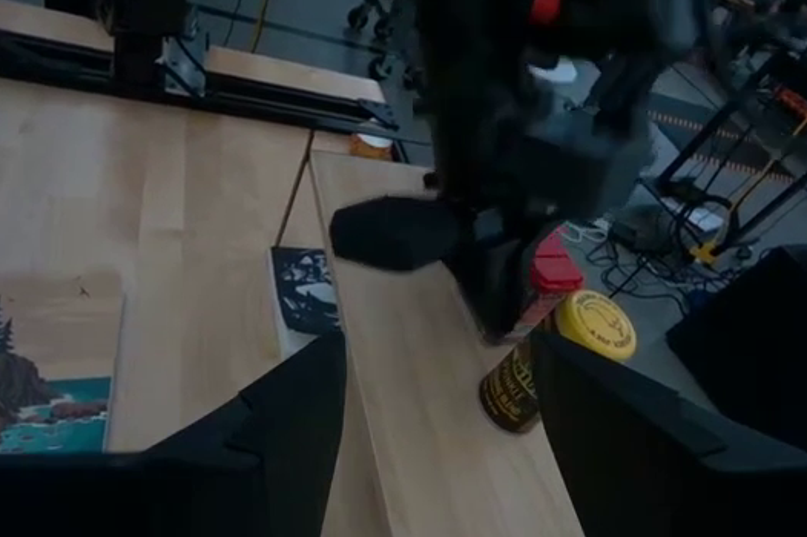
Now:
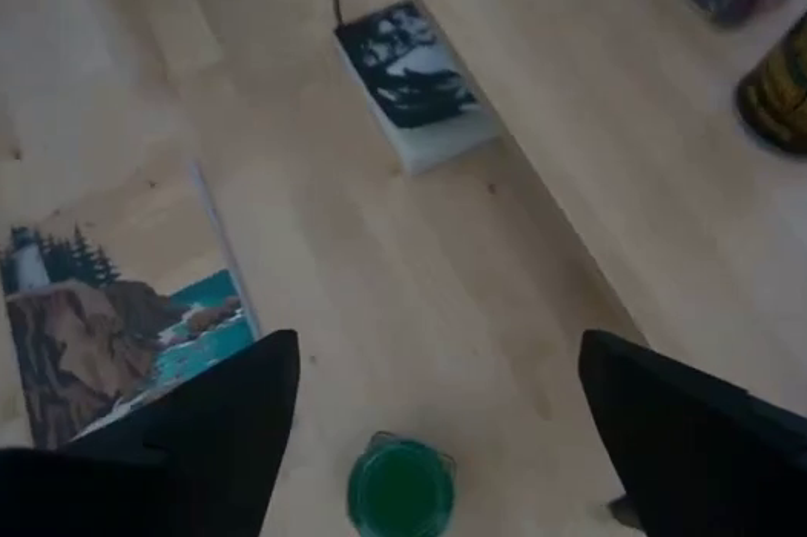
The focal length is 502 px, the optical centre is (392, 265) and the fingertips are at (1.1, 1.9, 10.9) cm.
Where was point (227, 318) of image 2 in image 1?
[89, 416]
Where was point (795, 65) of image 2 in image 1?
[501, 375]
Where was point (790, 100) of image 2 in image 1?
[497, 392]
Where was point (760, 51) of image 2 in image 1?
[500, 364]
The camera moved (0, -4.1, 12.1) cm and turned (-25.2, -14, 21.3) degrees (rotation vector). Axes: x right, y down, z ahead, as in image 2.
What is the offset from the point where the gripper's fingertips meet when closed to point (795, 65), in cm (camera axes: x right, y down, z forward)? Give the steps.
In image 1: (501, 375)
Lens distortion: small
Corrected for the turn = (501, 375) rotated by (25.2, 14, -21.3) degrees = (636, 76)
Disparity in x = 636 - 795 = -159 px
Pixels from centre = 636 - 392 = 244 px
Depth = (focal length · move right - pixels from centre · move ahead) / disparity = (502 · 0 - 244 · 12.1) / (-159) = (0 - 2952.4) / (-159) = -2952.4 / (-159) = 18.6 cm
Right of the camera ≈ 15.1 cm
Down from the camera ≈ -7.5 cm
Offset = (right, down, depth) - fingertips = (15.1, -7.5, 18.6) - (1.1, 1.9, 10.9) = (14.0, -9.4, 7.7) cm
Between the fingers? no
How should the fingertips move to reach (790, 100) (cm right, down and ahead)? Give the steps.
In image 1: (497, 392)
Lens distortion: small
Corrected for the turn = (497, 392) rotated by (25.2, 14, -21.3) degrees = (636, 96)
Disparity in x = 636 - 790 = -154 px
Pixels from centre = 636 - 392 = 244 px
Depth = (focal length · move right - pixels from centre · move ahead) / disparity = (502 · 0 - 244 · 12.1) / (-154) = (0 - 2952.4) / (-154) = -2952.4 / (-154) = 19.2 cm
Right of the camera ≈ 15.4 cm
Down from the camera ≈ -6.4 cm
Offset = (right, down, depth) - fingertips = (15.4, -6.4, 19.2) - (1.1, 1.9, 10.9) = (14.3, -8.3, 8.3) cm
Between the fingers? no
